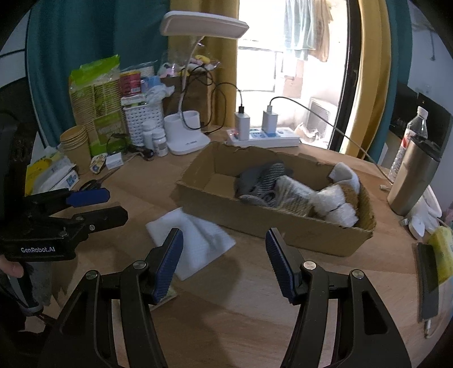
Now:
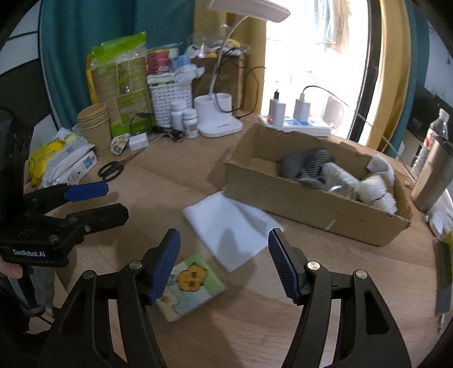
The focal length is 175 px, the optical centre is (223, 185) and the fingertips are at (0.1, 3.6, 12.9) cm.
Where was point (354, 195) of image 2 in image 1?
[308, 207]
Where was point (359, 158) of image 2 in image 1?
[320, 168]
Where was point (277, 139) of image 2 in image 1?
[234, 155]
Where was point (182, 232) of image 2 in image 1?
[146, 245]
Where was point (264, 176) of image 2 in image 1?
[208, 195]
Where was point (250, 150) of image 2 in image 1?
[210, 167]
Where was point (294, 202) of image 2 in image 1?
[240, 217]
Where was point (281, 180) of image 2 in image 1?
[223, 198]
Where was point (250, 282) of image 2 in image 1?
[201, 290]
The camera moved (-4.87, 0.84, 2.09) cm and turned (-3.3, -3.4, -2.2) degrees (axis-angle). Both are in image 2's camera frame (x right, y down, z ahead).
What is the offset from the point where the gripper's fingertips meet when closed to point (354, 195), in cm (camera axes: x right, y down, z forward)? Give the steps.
In image 1: (308, 207)
Lens distortion: too large to triangulate
Depth ~ 17.9 cm
Right of the camera ~ 16.9 cm
Down from the camera ~ 1.4 cm
From the fingertips = (right, down, depth) - fingertips = (16.9, 1.4, 17.9) - (0.1, 3.6, 12.9) = (16.8, -2.2, 5.0) cm
Between the fingers? no
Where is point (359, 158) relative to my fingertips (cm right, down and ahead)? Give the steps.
In image 1: (320, 168)
Lens distortion: too large to triangulate
Depth ~ 21.8 cm
Right of the camera ~ 22.2 cm
Down from the camera ~ -4.4 cm
From the fingertips = (right, down, depth) - fingertips = (22.2, -4.4, 21.8) - (0.1, 3.6, 12.9) = (22.1, -8.0, 8.9) cm
Between the fingers? no
